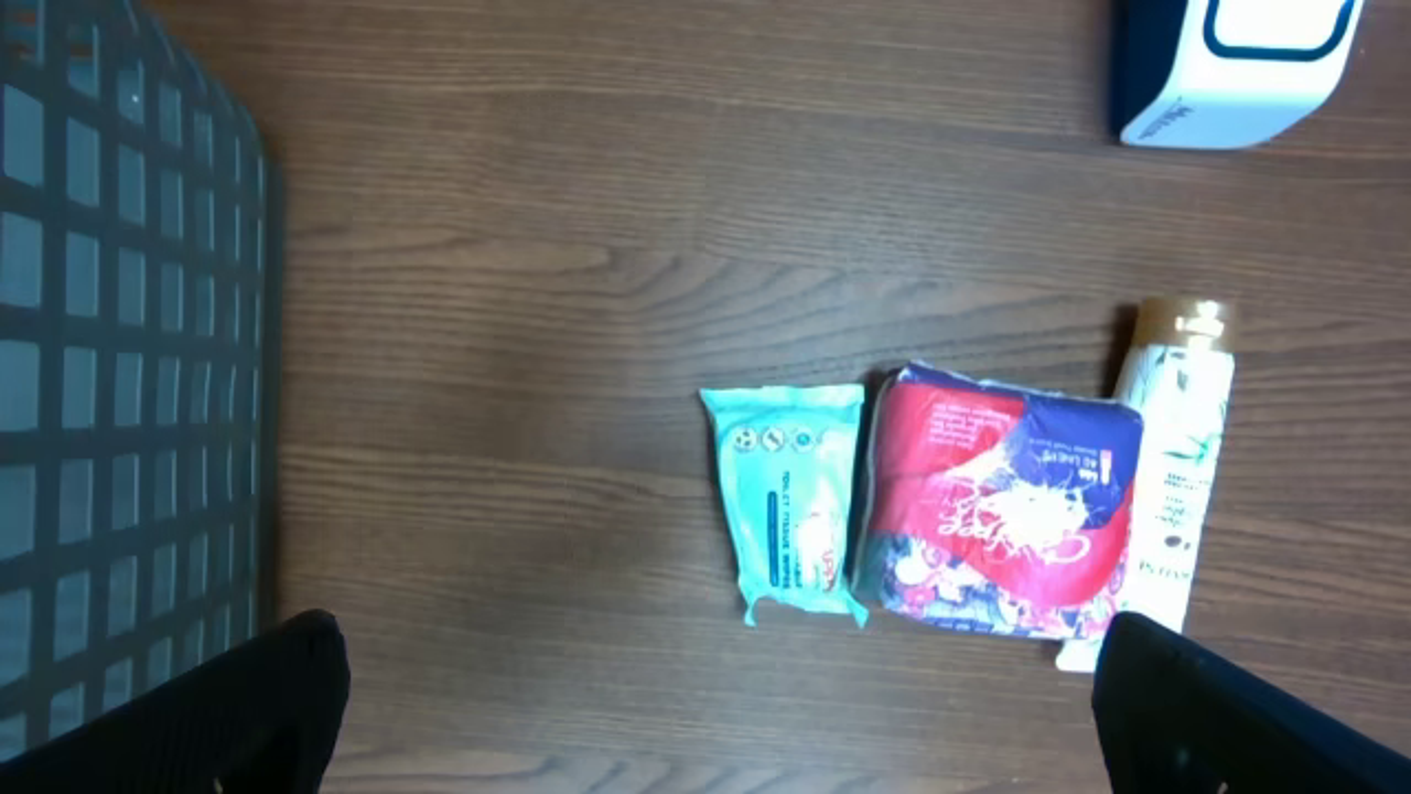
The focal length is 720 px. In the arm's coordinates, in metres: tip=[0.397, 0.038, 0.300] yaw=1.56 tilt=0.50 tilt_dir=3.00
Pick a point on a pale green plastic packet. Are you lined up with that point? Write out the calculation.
Pale green plastic packet: pixel (785, 428)
Going straight down, the gripper lands at: (669, 480)
Error right in the image ≈ 0.061 m
Error up in the image ≈ 0.029 m
Image right, in the arm's axes = (cos(yaw), sin(yaw)) = (cos(1.56), sin(1.56)) = (0.011, 1.000)
Image up, in the arm's axes = (-sin(yaw), cos(yaw)) = (-1.000, 0.011)
Move = error right × image right + error up × image up = 0.061 × (0.011, 1.000) + 0.029 × (-1.000, 0.011) = (-0.028, 0.061) m
Goal = tip + move = (0.397, 0.038) + (-0.028, 0.061) = (0.369, 0.099) m
Distance to move = √((-0.028)² + 0.061²) = 0.067 m
Lined up (within 0.02 m)? 0.067 ≥ 0.02, so no
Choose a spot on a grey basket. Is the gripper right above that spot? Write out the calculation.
Grey basket: pixel (139, 184)
Going straight down, the gripper lands at: (669, 480)
Error right in the image ≈ -0.193 m
Error up in the image ≈ 0.115 m
Image right, in the arm's axes = (cos(yaw), sin(yaw)) = (cos(1.56), sin(1.56)) = (0.011, 1.000)
Image up, in the arm's axes = (-sin(yaw), cos(yaw)) = (-1.000, 0.011)
Move = error right × image right + error up × image up = -0.193 × (0.011, 1.000) + 0.115 × (-1.000, 0.011) = (-0.117, -0.192) m
Goal = tip + move = (0.397, 0.038) + (-0.117, -0.192) = (0.280, -0.154) m
Distance to move = √((-0.117)² + (-0.192)²) = 0.225 m
Lined up (within 0.02 m)? 0.225 ≥ 0.02, so no
